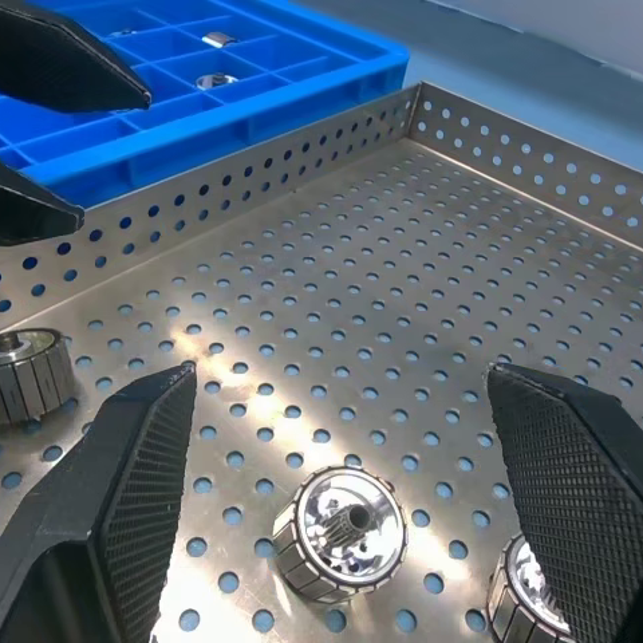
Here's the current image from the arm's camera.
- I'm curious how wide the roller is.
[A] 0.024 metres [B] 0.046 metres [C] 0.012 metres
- [B] 0.046 metres
